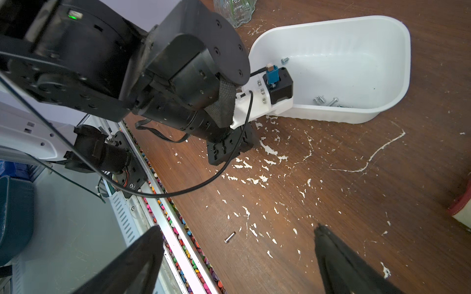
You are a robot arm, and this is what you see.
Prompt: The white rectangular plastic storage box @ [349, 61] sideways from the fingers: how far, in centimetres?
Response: Right 21.4 cm.

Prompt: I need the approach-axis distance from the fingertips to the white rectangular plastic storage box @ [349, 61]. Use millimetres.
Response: Roughly 289 mm.

